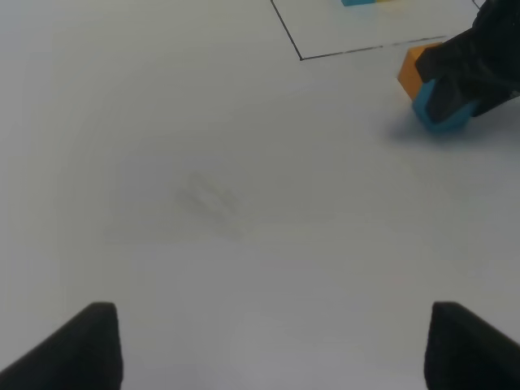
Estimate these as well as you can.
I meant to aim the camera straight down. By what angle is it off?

35°

